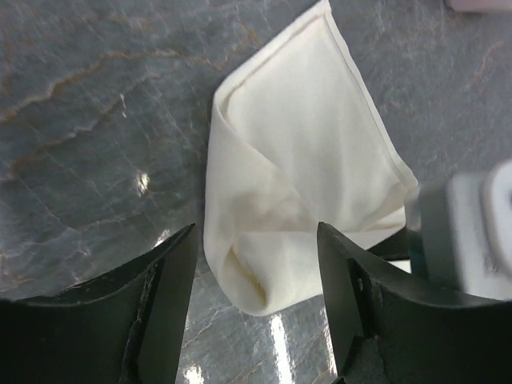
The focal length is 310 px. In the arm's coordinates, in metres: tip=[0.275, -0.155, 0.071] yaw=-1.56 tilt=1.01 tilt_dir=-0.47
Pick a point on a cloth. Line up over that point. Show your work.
Cloth: at (302, 155)
Where the gripper would land: (200, 221)
Gap right in the picture: about 0.092 m
Gap up in the picture: about 0.046 m
Picture right, in the arm's axes = (cos(yaw), sin(yaw)) = (cos(-1.56), sin(-1.56)) = (0.011, -1.000)
Picture up, in the arm's axes = (-sin(yaw), cos(yaw)) = (1.000, 0.011)
Move = gap right * picture right + gap up * picture up = 0.092 * (0.011, -1.000) + 0.046 * (1.000, 0.011) = (0.047, -0.091) m
New position = tip + move = (0.275, -0.155) + (0.047, -0.091) = (0.322, -0.246) m
Length of the move = sqrt(0.047^2 + (-0.091)^2) = 0.102 m
Lined up before moving (within 0.02 m)? 0.102 >= 0.02, so no
